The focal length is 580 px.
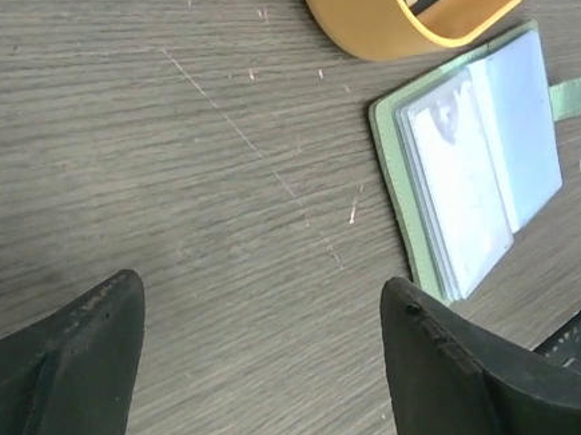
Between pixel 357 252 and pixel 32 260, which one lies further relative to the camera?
pixel 357 252

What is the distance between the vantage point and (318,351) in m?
0.224

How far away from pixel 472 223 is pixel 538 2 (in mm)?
160

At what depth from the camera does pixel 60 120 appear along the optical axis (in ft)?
0.504

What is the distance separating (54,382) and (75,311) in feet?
0.089

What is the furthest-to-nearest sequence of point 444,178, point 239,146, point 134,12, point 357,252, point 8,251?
point 444,178 > point 357,252 > point 239,146 > point 134,12 > point 8,251

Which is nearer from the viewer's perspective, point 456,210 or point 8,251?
point 8,251

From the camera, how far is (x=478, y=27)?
223 millimetres

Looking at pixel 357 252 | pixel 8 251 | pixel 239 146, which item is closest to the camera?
pixel 8 251

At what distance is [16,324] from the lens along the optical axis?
147 mm

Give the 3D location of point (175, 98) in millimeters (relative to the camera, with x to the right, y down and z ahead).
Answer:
(-36, -37, 178)

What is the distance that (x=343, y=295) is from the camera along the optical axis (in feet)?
0.764

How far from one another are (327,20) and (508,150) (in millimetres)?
142

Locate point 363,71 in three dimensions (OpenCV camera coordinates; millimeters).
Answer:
(30, -60, 239)

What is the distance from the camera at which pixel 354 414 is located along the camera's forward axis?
23.9 cm

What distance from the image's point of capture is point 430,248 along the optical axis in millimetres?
260

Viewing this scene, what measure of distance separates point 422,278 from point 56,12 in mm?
182

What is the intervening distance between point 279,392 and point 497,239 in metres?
0.144

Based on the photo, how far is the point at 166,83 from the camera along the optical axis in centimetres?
17.6

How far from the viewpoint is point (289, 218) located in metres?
0.211

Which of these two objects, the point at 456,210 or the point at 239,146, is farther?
the point at 456,210

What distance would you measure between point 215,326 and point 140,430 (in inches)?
1.55

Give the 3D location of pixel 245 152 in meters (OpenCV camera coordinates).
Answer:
(-0.016, -0.022, 0.197)
